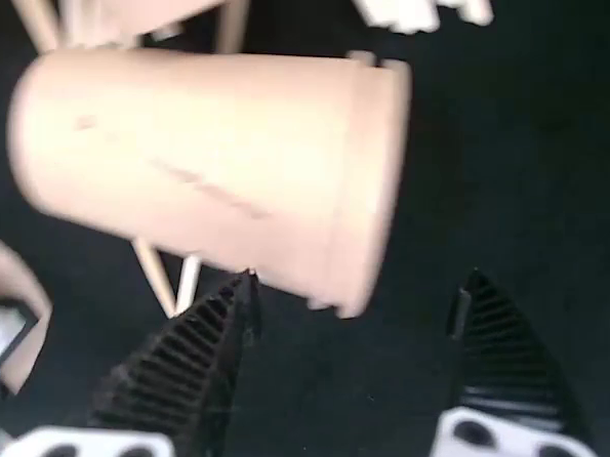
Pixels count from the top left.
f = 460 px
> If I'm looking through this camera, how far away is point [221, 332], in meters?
0.108
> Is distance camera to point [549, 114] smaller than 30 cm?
Yes.
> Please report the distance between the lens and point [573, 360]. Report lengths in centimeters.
22.1
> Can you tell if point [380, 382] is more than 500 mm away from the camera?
No.
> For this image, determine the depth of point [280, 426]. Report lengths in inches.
10.2
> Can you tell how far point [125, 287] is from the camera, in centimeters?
21.9
